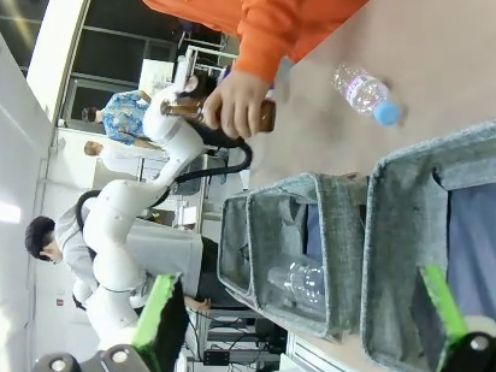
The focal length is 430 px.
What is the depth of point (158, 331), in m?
0.112
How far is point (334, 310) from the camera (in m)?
0.518
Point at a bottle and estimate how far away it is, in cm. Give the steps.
Position in the image: (364, 92)
Edge pixels: (356, 110), (377, 81)
Size in the image = √((377 − 356)² + (110 − 81)²) = 36 px
Actual size ≈ 5.1 cm
Depth = focal length × actual size / size in the image = 430 × 5.1 / 36 = 60.9 cm
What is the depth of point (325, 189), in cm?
54.6
